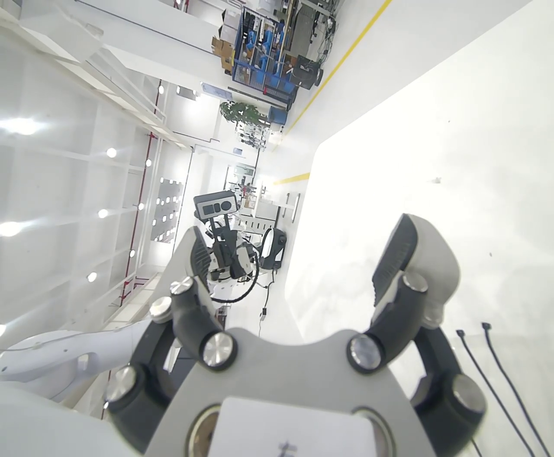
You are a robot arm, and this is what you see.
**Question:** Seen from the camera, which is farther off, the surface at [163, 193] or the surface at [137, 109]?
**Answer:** The surface at [163, 193].

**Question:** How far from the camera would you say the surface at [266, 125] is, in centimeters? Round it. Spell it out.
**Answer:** Five hundred thirty-two centimetres.

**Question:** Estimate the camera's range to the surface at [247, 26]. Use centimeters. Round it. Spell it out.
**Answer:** Three hundred eighty-five centimetres.

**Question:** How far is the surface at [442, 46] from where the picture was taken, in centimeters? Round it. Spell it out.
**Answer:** One hundred nine centimetres.

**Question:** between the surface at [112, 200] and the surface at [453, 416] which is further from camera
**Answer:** The surface at [112, 200].

